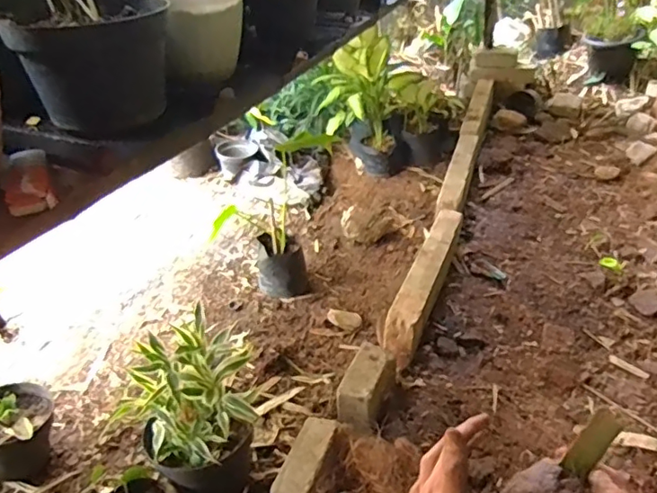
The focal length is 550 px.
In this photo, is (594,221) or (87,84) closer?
(87,84)

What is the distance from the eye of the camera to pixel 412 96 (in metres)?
2.155

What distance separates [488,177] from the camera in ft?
6.873

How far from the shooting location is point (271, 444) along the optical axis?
1186mm

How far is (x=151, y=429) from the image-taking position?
3.446 ft

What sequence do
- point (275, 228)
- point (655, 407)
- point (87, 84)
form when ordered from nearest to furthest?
1. point (87, 84)
2. point (655, 407)
3. point (275, 228)

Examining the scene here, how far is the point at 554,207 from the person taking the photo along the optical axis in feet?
6.171

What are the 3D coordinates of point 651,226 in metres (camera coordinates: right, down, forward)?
(1.017, -0.064, 1.727)

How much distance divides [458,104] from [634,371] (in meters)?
1.545

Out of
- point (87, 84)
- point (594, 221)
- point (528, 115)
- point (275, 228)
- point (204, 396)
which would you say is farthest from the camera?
point (528, 115)

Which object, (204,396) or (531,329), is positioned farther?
(531,329)

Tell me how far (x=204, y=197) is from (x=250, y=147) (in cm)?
26.8

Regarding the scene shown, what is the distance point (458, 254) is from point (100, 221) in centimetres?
126.6

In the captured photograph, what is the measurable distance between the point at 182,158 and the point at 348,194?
2.205 ft

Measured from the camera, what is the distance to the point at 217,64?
3.144ft

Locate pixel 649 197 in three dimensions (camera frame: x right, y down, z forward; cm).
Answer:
(108.3, -16.5, 185.1)

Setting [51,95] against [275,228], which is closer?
[51,95]

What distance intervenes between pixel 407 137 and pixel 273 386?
130.5 cm

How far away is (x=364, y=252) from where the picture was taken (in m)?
1.811

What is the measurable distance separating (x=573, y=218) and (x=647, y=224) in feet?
0.707

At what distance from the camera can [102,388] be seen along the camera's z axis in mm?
1367

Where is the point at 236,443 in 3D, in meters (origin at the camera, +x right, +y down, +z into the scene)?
(-0.169, 0.361, 1.008)

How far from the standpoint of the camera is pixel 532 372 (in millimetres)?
1315
